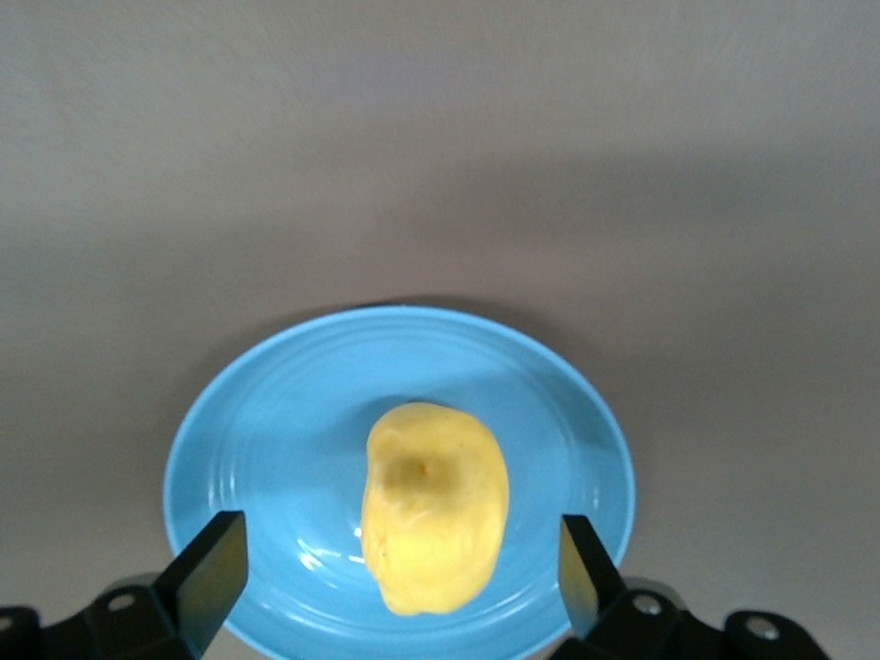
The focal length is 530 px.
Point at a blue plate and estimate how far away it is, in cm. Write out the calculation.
Position in the image: (270, 443)
Edges: (165, 482), (633, 482)
Size in pixels = 633 - 165 = 468 px
True size: about 19.1 cm
Depth = focal length * true size / size in pixels = 530 * 19.1 / 468 = 21.6 cm
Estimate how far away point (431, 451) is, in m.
0.194
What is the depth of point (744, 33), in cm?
18.4
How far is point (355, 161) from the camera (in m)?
0.194
